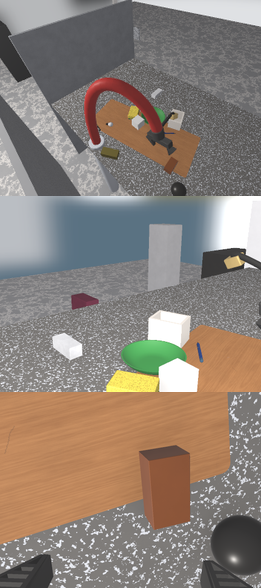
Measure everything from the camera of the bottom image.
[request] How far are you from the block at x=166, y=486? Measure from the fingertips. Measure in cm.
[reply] 9.8
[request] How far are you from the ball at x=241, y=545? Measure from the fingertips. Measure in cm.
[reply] 15.2
